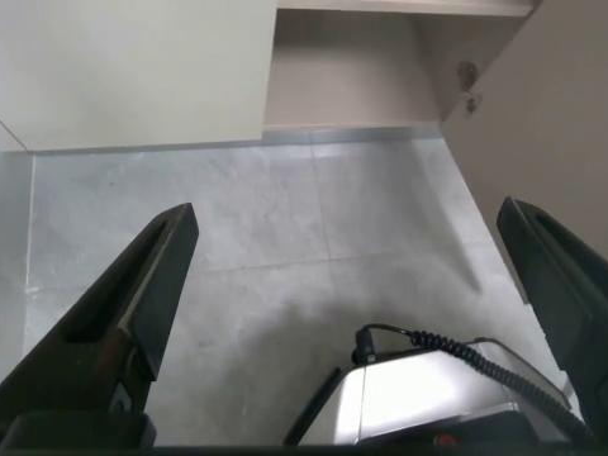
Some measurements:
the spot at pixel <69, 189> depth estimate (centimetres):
80
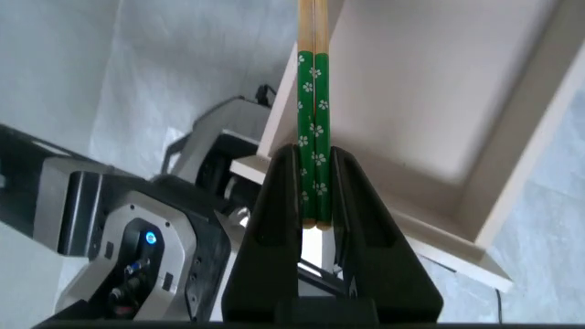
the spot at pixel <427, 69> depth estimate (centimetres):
51
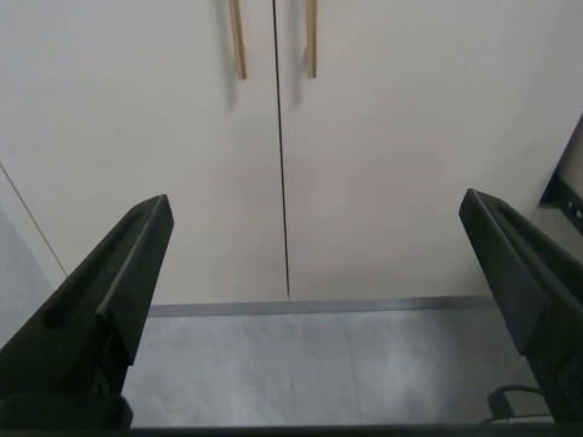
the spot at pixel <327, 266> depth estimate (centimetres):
70
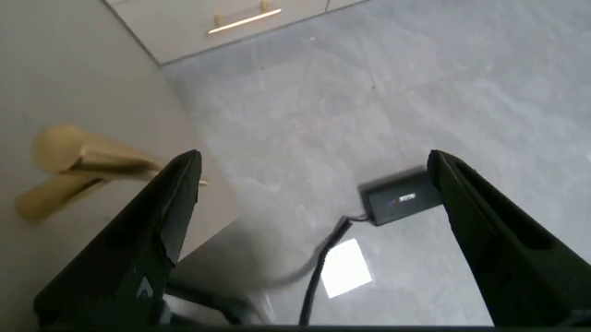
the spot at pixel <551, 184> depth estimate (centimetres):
79
